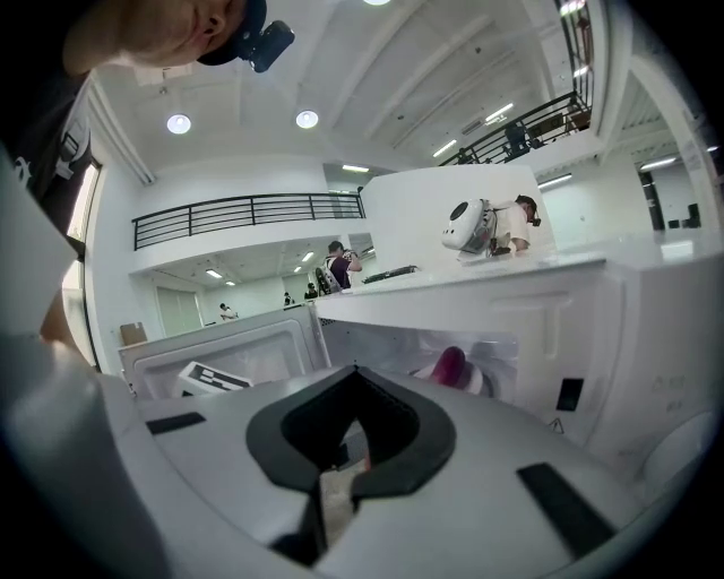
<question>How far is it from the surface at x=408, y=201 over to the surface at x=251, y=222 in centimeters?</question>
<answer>approx 362 centimetres</answer>
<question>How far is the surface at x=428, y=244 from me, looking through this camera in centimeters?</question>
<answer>It's 321 centimetres away.</answer>
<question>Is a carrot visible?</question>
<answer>No</answer>
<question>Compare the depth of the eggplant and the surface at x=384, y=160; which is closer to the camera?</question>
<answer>The eggplant is in front.</answer>
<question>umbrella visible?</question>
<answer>No</answer>
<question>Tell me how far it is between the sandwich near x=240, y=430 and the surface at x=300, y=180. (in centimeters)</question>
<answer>I'd need a view that shows the sandwich, and this one doesn't.</answer>
